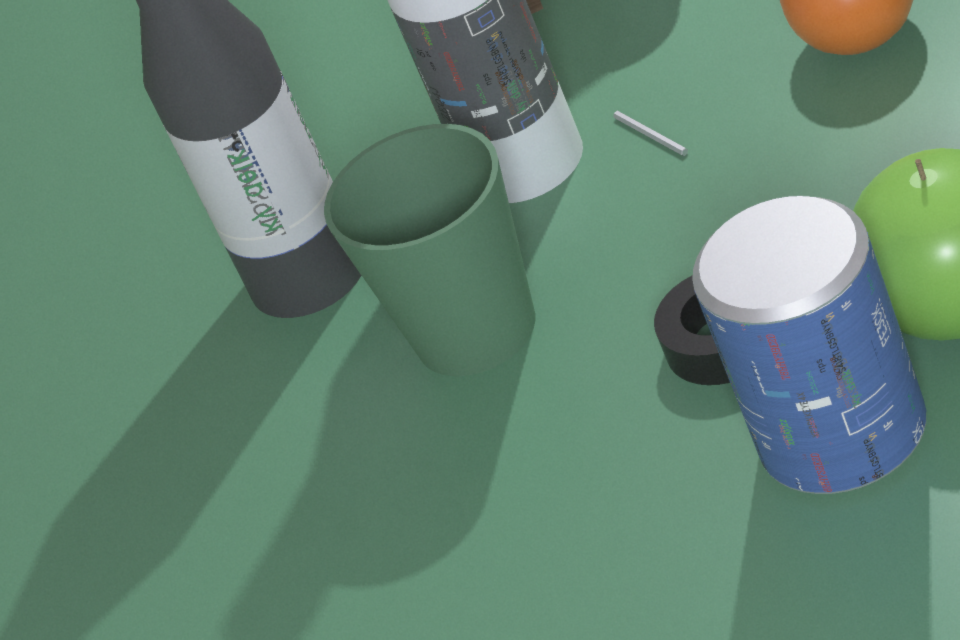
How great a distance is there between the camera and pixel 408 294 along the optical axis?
1.520 meters

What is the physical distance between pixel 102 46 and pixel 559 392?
1.451 ft

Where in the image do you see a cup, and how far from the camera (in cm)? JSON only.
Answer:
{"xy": [449, 270], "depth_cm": 150.8}

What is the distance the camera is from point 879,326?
4.551ft

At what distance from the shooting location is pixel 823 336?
1368 millimetres

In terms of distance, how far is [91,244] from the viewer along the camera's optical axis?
5.670 ft

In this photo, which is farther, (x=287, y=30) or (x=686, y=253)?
(x=287, y=30)

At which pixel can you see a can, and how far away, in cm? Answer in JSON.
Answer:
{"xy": [811, 344], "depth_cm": 136.9}

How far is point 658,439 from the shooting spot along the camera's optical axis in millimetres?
1490

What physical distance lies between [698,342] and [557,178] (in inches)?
6.73

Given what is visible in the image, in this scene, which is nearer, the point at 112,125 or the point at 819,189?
the point at 819,189

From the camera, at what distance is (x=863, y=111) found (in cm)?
160.7

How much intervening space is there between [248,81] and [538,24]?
0.784 feet

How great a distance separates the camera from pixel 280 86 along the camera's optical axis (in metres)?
1.571

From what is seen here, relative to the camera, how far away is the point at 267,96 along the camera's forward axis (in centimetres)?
156.0

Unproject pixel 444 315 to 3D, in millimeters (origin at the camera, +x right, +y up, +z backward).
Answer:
(-16, 2, -1529)

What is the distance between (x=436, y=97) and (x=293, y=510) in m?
0.216

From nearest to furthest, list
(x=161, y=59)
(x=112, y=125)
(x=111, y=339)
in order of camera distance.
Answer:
1. (x=161, y=59)
2. (x=111, y=339)
3. (x=112, y=125)

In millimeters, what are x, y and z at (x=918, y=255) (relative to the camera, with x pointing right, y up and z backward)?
(184, 27, -1425)
